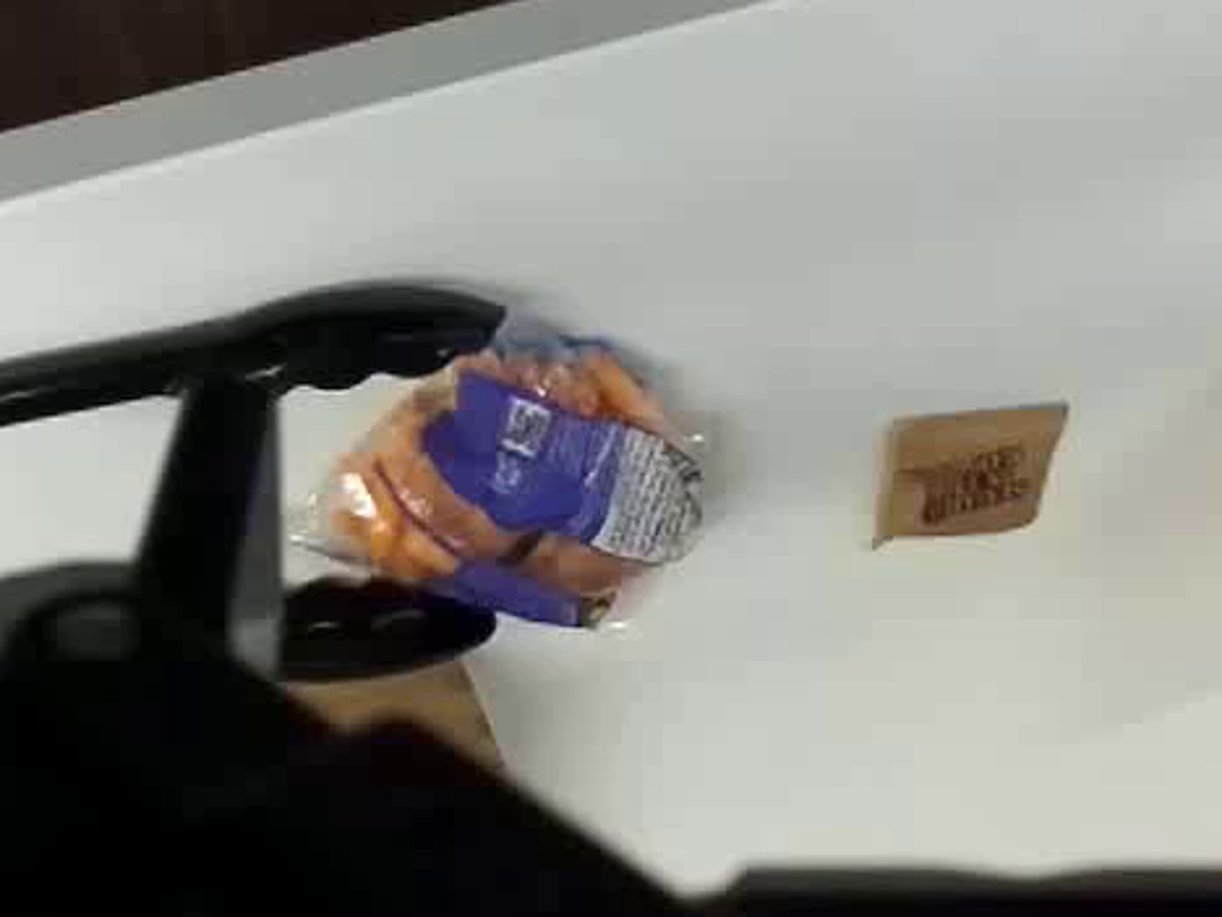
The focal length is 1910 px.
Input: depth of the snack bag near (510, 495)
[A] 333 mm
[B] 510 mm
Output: [B]
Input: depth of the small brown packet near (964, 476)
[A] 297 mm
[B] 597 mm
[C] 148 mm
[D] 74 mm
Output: [B]
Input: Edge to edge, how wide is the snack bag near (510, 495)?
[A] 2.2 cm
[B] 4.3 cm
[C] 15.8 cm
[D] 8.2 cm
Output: [D]
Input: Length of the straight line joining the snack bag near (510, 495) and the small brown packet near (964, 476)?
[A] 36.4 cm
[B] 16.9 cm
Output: [B]
